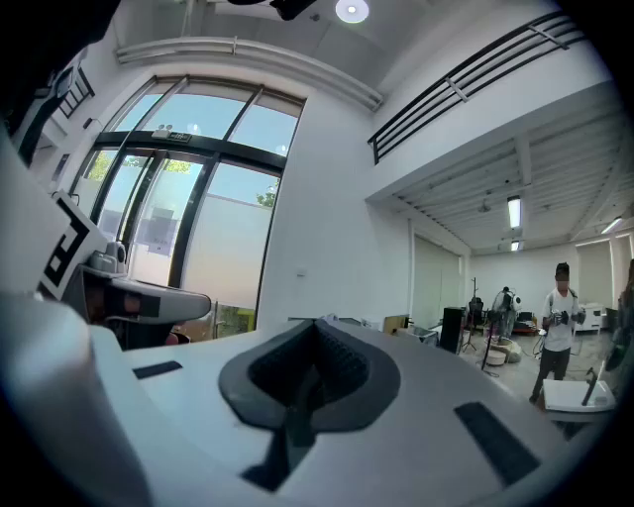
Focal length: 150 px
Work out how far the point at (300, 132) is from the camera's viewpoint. 1.78 metres
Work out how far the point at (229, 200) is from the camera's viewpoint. 1.60 metres
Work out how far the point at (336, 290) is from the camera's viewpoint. 1.69 metres
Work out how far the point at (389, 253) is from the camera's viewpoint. 2.22 metres
